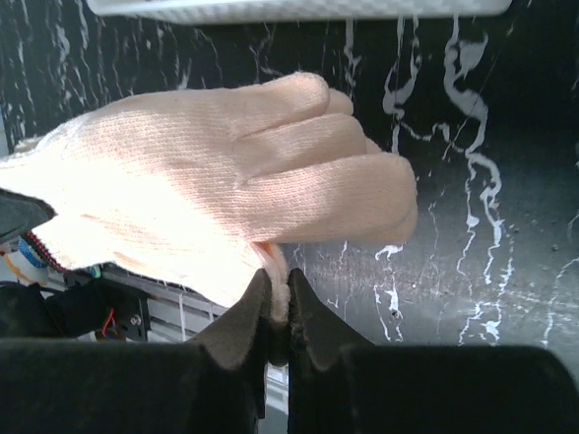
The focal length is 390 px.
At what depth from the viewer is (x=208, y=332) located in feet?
0.277

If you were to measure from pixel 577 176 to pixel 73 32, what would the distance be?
0.527m

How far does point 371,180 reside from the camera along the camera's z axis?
14.9 cm

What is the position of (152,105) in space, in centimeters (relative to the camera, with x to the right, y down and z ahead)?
(-5.7, -4.6, 16.0)

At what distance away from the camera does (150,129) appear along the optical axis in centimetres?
15.4

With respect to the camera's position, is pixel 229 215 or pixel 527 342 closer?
pixel 229 215

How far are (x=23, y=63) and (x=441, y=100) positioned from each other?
0.592 m

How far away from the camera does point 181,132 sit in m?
0.152

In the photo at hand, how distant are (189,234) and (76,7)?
440 millimetres

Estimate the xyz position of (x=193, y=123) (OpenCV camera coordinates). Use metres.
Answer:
(-0.038, -0.037, 0.153)

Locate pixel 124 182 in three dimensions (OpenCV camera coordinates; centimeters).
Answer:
(-6.8, -1.4, 16.0)

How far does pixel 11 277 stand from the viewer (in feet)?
2.326

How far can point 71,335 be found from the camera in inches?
18.37

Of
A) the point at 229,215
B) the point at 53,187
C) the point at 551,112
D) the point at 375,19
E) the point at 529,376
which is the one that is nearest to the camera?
the point at 529,376

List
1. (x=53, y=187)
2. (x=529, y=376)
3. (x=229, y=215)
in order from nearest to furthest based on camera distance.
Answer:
(x=529, y=376) < (x=229, y=215) < (x=53, y=187)

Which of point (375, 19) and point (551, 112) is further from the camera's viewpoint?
point (375, 19)

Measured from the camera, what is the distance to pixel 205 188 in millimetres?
149

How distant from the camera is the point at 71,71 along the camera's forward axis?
0.483 meters

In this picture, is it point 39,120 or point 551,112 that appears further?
point 39,120

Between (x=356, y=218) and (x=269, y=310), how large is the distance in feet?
0.201

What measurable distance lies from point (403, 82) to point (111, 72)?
1.105 feet

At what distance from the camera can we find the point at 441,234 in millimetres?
251
